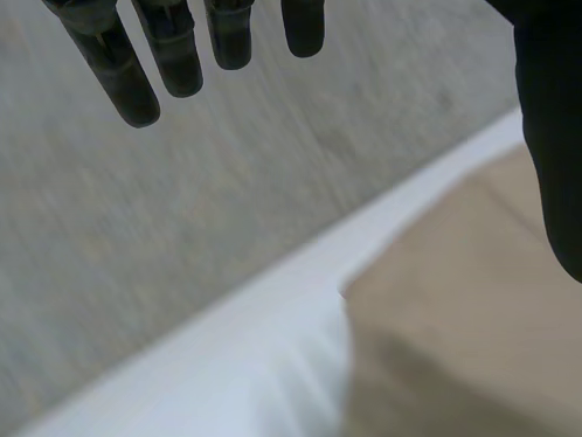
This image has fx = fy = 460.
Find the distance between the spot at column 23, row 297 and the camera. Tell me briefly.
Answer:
Looks like 574 mm.
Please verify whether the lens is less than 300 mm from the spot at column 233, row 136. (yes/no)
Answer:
No
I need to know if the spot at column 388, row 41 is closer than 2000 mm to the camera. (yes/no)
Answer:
Yes
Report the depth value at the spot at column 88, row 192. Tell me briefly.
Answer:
About 579 mm from the camera.
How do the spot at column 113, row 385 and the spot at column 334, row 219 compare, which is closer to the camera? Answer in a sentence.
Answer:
It's the spot at column 113, row 385.
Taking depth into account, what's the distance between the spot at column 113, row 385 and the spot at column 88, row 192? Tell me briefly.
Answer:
Around 235 mm, point to point.
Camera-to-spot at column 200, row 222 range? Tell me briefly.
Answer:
Around 613 mm.
